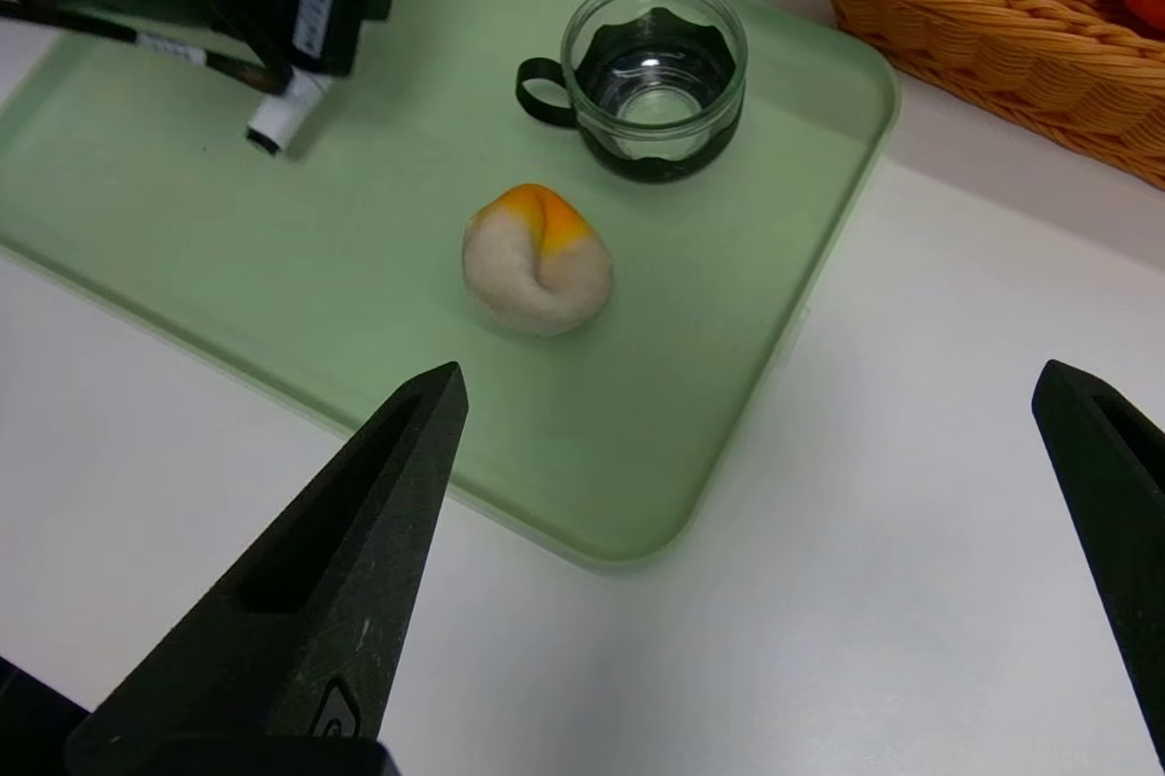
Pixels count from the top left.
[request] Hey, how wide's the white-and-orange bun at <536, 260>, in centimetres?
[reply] 6
